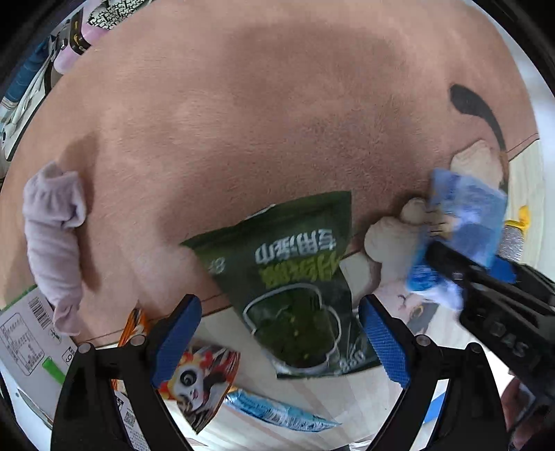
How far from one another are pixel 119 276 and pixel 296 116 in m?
0.138

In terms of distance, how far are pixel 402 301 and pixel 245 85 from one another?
16.4 centimetres

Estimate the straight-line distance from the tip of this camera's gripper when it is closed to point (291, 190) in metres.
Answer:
0.064

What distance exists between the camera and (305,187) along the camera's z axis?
3.95 inches

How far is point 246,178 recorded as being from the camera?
0.318ft

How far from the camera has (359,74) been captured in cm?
8.3

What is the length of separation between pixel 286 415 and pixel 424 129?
273mm

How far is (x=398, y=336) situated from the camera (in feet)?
0.223

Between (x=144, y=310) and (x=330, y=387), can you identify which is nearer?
(x=144, y=310)

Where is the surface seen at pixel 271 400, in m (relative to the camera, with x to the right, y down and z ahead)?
(-0.006, 0.150, 0.152)

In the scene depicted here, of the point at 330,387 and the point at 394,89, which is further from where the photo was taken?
the point at 330,387

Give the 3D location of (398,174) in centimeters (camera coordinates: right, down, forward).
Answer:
(6.7, -3.4, 10.1)

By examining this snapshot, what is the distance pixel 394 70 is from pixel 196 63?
4.32 inches

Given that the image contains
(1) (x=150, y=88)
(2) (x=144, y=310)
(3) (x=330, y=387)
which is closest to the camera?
(1) (x=150, y=88)

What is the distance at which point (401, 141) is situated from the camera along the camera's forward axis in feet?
0.314

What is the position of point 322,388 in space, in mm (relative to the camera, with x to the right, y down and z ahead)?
(39, 134, 151)

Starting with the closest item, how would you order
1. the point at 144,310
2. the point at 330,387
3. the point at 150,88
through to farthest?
1. the point at 150,88
2. the point at 144,310
3. the point at 330,387

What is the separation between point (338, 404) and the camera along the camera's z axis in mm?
166

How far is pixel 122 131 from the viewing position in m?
0.082

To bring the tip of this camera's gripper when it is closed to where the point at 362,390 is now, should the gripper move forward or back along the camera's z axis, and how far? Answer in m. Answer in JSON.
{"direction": "forward", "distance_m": 0.031}

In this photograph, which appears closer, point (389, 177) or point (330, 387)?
point (389, 177)

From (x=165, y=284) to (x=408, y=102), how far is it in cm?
17.8

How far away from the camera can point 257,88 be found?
0.084 meters

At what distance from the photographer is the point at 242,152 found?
9.3 centimetres

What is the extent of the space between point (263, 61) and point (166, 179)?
76mm

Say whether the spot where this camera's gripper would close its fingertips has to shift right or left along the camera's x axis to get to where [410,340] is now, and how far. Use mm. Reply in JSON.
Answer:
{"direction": "right", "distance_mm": 52}

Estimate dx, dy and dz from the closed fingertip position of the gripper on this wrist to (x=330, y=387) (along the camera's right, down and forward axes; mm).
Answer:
(47, 101, 21)
